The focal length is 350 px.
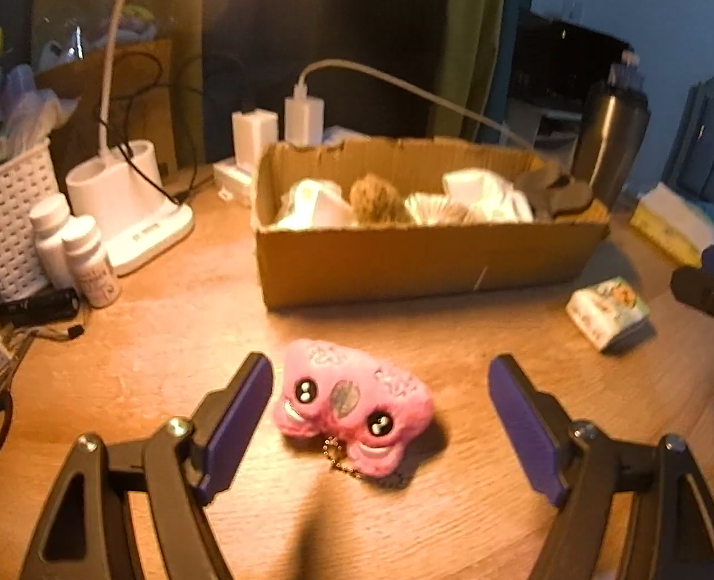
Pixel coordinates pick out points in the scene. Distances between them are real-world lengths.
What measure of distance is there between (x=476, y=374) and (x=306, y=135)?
302mm

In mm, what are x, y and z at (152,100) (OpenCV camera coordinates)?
(-216, -190, 269)

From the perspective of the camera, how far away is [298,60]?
25.02 inches

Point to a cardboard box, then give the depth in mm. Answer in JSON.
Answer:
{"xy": [425, 261], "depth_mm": 203}

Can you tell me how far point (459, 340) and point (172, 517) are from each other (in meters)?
0.191

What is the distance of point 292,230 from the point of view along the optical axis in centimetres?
17.0

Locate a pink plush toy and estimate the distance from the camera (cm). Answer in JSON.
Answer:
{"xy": [355, 407], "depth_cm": 14.5}

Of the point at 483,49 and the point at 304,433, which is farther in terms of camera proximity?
the point at 483,49

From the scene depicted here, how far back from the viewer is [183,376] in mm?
177

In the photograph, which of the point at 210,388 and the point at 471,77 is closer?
the point at 210,388

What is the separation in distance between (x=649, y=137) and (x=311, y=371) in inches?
86.13

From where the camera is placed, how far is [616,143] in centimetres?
28.8

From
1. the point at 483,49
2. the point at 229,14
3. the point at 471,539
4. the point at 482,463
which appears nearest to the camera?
the point at 471,539

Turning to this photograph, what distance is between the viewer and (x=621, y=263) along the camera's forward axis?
281mm

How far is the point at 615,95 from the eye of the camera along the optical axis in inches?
10.13

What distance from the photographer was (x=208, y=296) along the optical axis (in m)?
0.224

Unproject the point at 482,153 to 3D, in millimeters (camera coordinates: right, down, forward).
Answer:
(116, -127, 287)

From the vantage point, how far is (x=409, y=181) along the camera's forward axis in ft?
0.968

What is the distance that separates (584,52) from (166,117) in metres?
1.825
